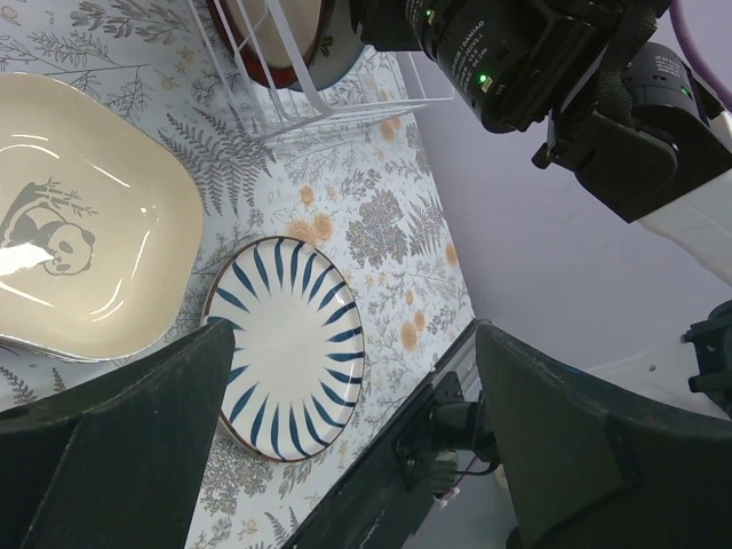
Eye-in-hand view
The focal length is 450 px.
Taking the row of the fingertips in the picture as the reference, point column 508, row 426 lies below it.
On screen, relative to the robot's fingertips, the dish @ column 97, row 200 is higher.
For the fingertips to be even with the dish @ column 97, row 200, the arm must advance 14 cm.
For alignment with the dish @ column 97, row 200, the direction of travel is left.
